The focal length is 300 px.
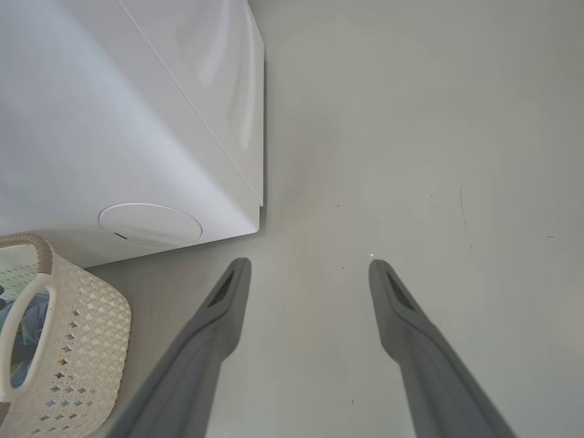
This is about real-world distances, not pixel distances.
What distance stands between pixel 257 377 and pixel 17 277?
1.133 ft

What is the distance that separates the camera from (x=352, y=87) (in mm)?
453

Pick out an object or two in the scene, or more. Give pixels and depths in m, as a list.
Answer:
- basket (88,341): 0.307 m
- white washing machine (62,121): 0.204 m

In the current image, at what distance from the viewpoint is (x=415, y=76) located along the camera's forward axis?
1.381 feet

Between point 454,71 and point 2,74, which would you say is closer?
point 2,74

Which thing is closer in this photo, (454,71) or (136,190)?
(136,190)

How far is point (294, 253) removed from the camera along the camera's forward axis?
355 millimetres

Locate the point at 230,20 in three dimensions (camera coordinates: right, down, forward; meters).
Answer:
(-0.084, -0.271, 0.403)

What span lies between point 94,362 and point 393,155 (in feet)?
1.347

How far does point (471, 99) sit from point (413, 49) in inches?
5.47

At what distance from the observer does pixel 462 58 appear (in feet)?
1.335

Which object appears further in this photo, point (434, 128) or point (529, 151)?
point (434, 128)

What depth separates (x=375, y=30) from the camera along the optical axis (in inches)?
19.64

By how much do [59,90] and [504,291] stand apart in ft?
1.245

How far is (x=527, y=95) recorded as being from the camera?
34.6 cm

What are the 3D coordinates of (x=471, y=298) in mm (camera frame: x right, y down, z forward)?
(168, 75, 272)

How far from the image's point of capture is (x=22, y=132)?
20.8 centimetres

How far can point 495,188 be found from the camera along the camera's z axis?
31.0cm
